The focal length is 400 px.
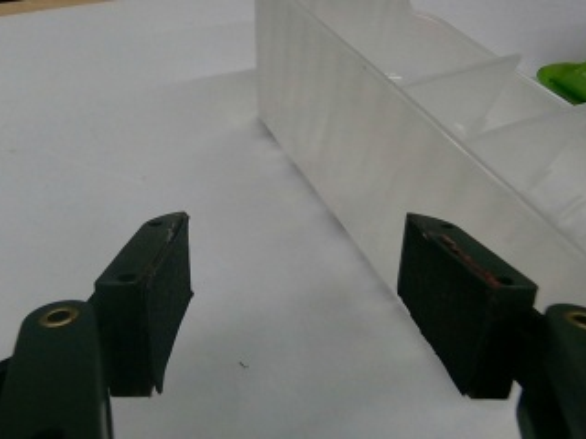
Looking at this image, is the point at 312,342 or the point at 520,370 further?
the point at 312,342

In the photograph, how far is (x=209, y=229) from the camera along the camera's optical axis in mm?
207

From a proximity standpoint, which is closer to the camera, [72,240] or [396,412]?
[396,412]

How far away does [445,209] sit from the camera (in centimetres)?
15.1

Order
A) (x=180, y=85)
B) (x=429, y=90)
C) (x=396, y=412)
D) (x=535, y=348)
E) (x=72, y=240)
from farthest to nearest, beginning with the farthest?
(x=180, y=85)
(x=429, y=90)
(x=72, y=240)
(x=396, y=412)
(x=535, y=348)

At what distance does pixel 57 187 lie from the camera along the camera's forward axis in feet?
0.688

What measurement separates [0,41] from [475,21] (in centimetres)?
43.2

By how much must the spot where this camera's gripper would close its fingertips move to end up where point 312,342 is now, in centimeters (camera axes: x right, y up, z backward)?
(0.9, -4.7, -6.4)

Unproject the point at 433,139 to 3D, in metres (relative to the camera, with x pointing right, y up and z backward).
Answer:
(0.049, 0.028, -0.145)

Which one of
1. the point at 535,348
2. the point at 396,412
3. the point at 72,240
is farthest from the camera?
the point at 72,240

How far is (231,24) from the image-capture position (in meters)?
0.347

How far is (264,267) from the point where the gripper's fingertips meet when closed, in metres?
0.086

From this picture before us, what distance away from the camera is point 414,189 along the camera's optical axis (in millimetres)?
162

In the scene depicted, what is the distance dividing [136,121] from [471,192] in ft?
0.673

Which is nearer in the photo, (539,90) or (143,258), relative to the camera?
(143,258)

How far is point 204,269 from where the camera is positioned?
0.630 feet

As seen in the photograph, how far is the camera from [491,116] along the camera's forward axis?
0.852 ft

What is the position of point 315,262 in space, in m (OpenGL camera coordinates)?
(0.011, -0.022, -0.204)

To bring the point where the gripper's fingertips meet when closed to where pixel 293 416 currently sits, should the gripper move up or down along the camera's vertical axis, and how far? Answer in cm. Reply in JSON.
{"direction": "down", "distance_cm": 7.0}

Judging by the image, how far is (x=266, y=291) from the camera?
0.190 meters

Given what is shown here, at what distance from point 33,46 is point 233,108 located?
17.1 cm

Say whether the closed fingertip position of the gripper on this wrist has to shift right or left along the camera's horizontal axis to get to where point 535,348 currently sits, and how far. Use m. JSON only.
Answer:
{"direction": "right", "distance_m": 0.041}

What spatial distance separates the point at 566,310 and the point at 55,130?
0.266m

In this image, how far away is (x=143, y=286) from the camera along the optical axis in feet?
0.227

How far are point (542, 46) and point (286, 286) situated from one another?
1.208 ft

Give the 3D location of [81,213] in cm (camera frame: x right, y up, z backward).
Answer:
(-11.2, 0.3, -20.1)
